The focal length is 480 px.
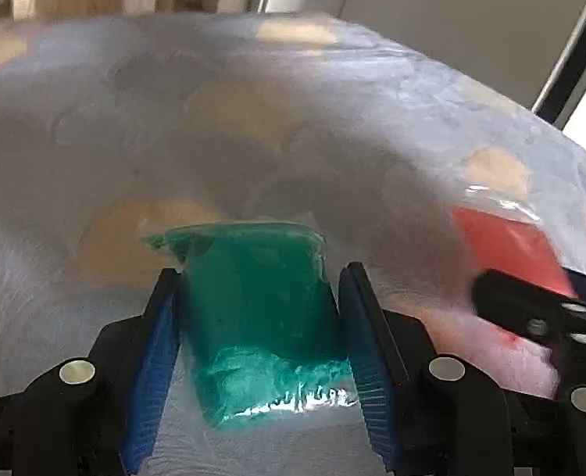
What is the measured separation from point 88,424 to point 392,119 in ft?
0.82

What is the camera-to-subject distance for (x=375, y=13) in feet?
2.92

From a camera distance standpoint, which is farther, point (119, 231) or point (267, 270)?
point (119, 231)

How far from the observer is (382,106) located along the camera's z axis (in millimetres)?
284

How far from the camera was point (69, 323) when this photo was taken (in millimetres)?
153

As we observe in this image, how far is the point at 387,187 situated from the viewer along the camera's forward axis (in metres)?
0.24

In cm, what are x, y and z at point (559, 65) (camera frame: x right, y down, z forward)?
(36.1, -21.5, 54.2)

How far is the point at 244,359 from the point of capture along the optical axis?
0.11 metres

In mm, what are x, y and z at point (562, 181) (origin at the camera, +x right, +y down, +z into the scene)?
(194, -33, 305)

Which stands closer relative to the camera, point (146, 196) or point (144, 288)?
point (144, 288)

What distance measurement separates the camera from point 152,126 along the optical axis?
0.725ft

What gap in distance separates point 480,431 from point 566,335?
3.62 inches

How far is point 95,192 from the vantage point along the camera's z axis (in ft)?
0.62

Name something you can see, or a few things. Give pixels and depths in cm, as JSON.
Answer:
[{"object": "green bag", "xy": [260, 315], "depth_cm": 11.2}]

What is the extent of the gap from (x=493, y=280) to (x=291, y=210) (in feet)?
0.30

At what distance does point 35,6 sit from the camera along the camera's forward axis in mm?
1791

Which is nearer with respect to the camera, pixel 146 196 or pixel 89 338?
pixel 89 338

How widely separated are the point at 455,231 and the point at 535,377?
8.5cm
